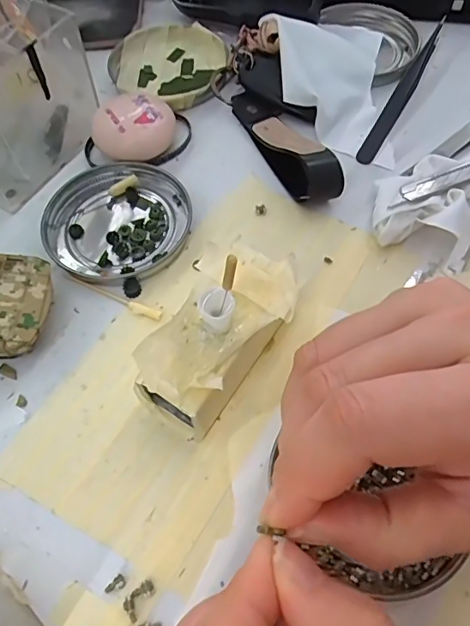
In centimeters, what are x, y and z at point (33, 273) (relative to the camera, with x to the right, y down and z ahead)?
(-9.7, -1.9, 23.8)

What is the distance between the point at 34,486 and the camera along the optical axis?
20.9 centimetres

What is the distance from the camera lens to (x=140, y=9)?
37.2 centimetres

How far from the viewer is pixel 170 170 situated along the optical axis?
0.983 feet

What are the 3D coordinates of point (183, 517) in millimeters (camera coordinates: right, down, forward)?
(-21, 83, 201)

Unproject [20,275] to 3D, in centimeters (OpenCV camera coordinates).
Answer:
(-10.2, -1.8, 23.6)

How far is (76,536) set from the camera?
20.1 centimetres

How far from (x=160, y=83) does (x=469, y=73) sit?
0.21 meters

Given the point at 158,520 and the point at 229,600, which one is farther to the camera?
the point at 158,520

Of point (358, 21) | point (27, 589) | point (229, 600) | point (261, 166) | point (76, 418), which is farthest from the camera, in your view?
point (358, 21)

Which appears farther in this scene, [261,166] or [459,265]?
[261,166]

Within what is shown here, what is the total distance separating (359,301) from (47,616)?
7.39 inches

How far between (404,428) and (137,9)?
0.37m

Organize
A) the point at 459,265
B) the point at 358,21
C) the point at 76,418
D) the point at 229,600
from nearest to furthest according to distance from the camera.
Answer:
1. the point at 229,600
2. the point at 76,418
3. the point at 459,265
4. the point at 358,21

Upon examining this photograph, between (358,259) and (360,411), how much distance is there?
0.511ft

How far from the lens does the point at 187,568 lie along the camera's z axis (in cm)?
19.3

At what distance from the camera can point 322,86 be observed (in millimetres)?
302

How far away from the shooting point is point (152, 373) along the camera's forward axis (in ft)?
0.62

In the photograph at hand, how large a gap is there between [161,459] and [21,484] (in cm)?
5.9

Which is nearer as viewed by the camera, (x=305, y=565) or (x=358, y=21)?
(x=305, y=565)

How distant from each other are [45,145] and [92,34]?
11.8cm

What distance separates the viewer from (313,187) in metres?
0.26

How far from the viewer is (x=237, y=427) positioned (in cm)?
21.8
